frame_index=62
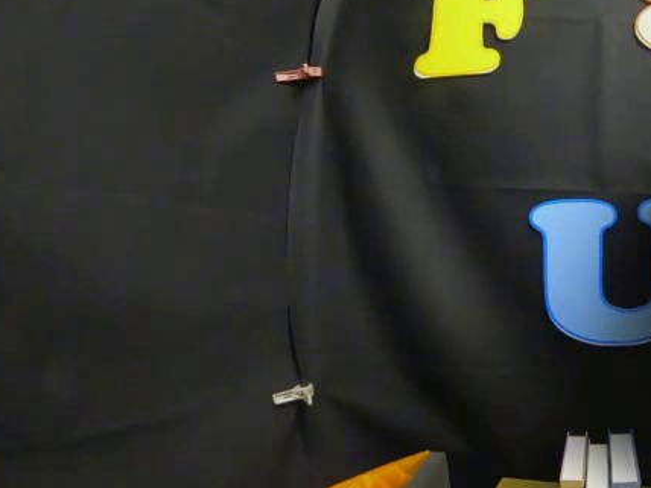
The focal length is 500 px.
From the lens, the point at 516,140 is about 79.1 cm away.
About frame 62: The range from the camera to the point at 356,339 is 95.8 cm.
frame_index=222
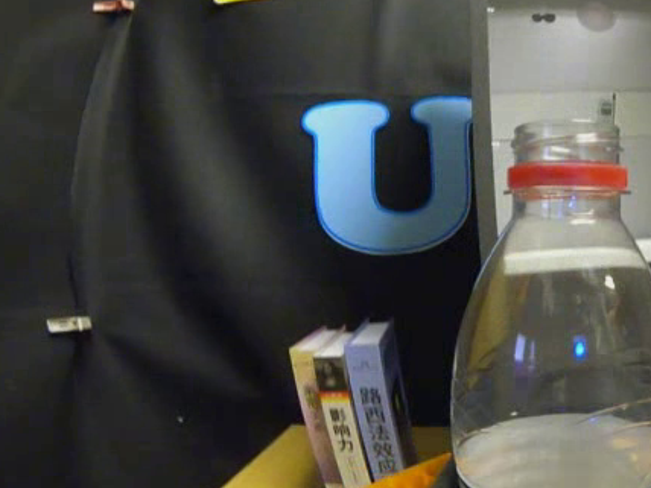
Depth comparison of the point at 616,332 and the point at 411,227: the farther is the point at 411,227.
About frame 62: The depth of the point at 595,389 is 73.4 cm.
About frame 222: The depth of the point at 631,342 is 8.9 cm.
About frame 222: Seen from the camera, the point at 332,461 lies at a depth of 48.5 cm.
